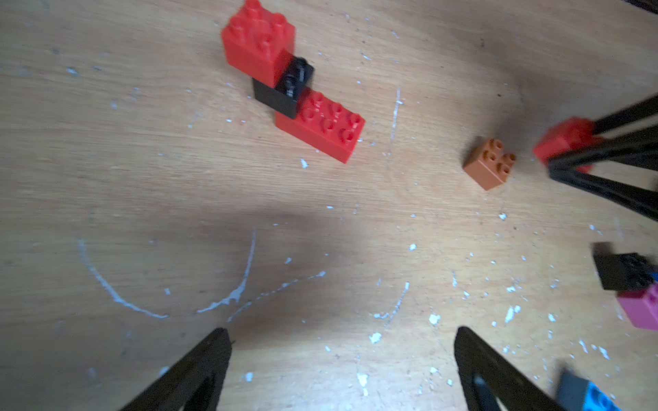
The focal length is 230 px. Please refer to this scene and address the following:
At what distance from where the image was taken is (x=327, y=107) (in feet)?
0.58

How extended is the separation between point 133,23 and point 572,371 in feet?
1.45

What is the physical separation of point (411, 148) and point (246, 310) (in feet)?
0.59

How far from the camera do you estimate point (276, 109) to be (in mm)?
163

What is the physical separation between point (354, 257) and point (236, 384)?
0.10 metres

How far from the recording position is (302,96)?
0.525 feet

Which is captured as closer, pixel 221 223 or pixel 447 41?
pixel 221 223

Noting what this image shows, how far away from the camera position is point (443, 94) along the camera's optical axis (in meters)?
0.24

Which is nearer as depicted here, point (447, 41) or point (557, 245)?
point (557, 245)

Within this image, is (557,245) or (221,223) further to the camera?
(557,245)

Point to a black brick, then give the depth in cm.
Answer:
(285, 89), 15.0 cm

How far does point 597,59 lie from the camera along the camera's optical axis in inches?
13.20

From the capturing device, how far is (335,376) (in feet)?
0.49

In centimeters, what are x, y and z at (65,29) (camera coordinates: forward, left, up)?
(16.1, 18.9, 11.7)

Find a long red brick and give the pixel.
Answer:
[323,124]

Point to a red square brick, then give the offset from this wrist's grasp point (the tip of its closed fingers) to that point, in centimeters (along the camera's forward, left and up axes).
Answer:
(258, 43), offset (3.3, 4.4, 13.6)

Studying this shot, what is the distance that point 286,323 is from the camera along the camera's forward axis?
151 millimetres

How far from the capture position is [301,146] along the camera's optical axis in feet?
0.60

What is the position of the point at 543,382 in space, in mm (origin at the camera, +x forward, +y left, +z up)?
(186, -168, -133)

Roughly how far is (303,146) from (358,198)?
0.193 ft
